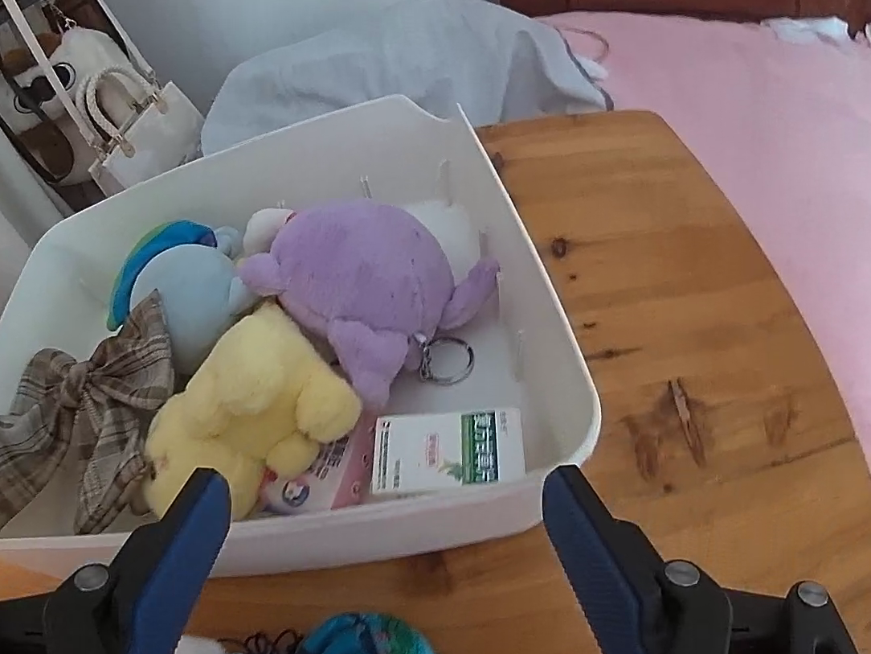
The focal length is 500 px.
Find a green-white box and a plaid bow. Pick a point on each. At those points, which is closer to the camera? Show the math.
Green-white box: at (449, 441), depth ~ 19.0 cm
Plaid bow: at (75, 417), depth ~ 23.1 cm
Comparison: 19.0 < 23.1
Closer to the camera: green-white box
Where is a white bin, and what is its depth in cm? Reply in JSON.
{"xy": [549, 328], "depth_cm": 16.7}
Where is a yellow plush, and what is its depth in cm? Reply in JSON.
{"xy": [252, 409], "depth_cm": 19.0}
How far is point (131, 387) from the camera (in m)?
0.23
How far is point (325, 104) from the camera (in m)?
0.59
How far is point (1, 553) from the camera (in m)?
0.16
